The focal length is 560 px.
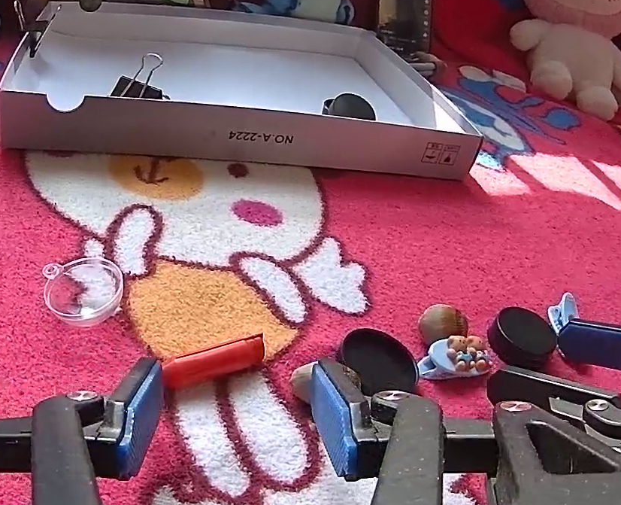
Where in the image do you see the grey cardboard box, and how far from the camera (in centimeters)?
(243, 135), 30.2 centimeters

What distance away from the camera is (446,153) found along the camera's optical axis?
13.79 inches

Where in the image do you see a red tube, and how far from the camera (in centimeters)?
[213, 357], 18.6 centimeters

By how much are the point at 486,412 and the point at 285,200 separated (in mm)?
150

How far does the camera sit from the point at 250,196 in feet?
0.951

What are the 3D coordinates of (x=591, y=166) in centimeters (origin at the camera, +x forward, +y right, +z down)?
(46.7, 26.1, -7.5)

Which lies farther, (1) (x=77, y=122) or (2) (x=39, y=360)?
(1) (x=77, y=122)

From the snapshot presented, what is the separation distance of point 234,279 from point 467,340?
0.334 ft

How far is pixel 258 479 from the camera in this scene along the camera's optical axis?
0.164 meters

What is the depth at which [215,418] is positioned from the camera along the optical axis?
17.7cm

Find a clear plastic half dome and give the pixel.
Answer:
(84, 293)

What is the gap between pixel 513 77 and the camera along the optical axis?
0.622m

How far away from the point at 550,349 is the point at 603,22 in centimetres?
54.0

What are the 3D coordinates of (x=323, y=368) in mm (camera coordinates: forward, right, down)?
(141, 4, 29)

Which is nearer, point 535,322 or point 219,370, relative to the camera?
point 219,370

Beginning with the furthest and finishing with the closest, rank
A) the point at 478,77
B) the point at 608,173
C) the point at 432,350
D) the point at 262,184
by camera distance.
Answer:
1. the point at 478,77
2. the point at 608,173
3. the point at 262,184
4. the point at 432,350

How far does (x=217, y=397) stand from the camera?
18.6cm

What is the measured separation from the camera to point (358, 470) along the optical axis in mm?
105

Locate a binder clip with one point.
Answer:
(139, 80)

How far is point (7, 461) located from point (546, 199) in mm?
376

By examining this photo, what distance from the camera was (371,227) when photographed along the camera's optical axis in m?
0.298
